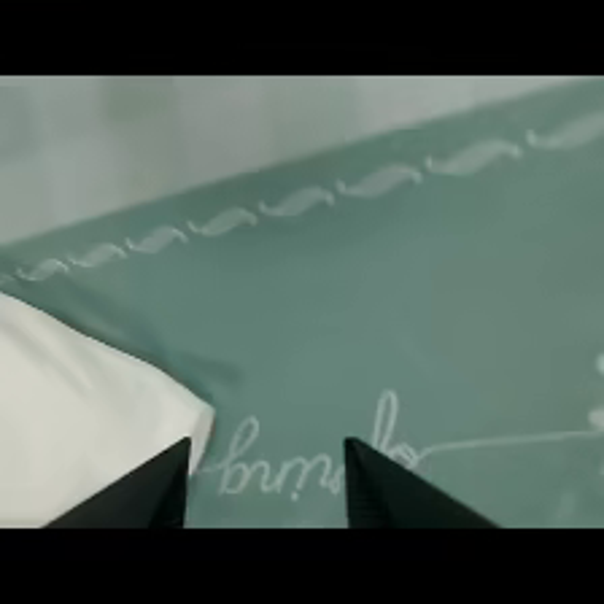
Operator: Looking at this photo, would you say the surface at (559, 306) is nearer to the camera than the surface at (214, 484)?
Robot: yes
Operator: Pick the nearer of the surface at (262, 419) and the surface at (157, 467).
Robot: the surface at (157, 467)
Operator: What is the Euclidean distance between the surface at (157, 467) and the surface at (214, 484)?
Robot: approximately 14.6 cm
